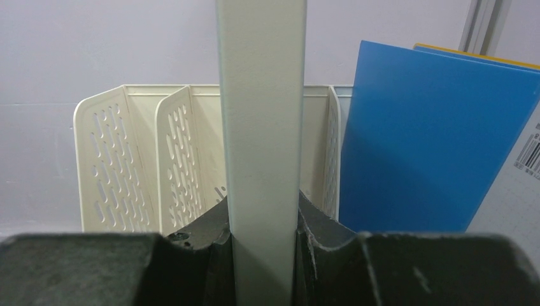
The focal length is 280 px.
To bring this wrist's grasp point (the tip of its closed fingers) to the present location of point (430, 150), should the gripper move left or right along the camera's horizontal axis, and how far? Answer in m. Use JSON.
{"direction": "right", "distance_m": 0.097}

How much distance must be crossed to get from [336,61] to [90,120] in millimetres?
312

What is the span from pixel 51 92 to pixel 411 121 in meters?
0.48

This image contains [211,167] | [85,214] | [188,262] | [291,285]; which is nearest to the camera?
[188,262]

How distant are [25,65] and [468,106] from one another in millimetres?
525

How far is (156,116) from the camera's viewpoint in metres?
0.25

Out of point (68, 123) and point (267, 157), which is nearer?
point (267, 157)

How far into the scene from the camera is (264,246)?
0.09 meters

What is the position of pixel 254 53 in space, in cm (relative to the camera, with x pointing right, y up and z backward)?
(-0.3, 2.4, -6.4)

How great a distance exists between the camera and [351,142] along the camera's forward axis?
0.29 m

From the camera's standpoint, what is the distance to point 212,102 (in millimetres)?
320

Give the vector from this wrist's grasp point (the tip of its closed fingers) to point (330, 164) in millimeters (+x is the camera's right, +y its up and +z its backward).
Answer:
(65, 6, -134)

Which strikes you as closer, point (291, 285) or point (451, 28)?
point (291, 285)

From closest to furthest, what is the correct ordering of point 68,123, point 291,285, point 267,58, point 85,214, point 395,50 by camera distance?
point 267,58 → point 291,285 → point 395,50 → point 85,214 → point 68,123

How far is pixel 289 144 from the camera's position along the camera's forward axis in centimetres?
7.4

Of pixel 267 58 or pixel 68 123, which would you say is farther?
pixel 68 123

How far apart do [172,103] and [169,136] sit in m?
0.04

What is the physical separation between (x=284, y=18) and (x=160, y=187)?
0.742ft

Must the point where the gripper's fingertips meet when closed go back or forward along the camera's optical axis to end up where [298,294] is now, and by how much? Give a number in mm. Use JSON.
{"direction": "back", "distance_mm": 60}

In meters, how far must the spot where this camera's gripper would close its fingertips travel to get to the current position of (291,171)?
0.07

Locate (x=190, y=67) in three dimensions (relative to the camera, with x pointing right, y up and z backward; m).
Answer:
(-0.111, 0.122, -0.391)

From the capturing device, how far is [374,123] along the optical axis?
0.23 meters

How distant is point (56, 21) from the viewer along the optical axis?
367 millimetres

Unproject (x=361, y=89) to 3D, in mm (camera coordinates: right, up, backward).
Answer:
(87, 60, -258)

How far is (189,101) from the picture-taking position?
31.1 cm

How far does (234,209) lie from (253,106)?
0.103ft

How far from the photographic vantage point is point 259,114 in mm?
70
